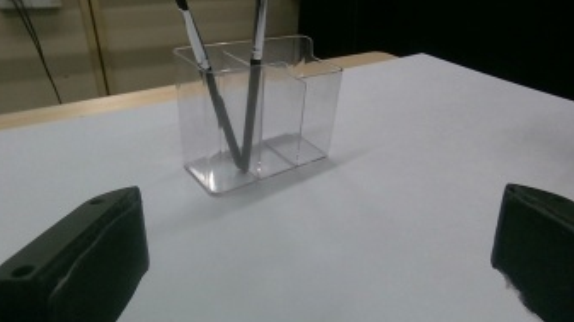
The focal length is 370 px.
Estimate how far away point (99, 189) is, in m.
0.29
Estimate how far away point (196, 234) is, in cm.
25.6
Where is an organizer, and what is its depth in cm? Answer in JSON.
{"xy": [292, 118], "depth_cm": 29.8}
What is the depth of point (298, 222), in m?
0.27
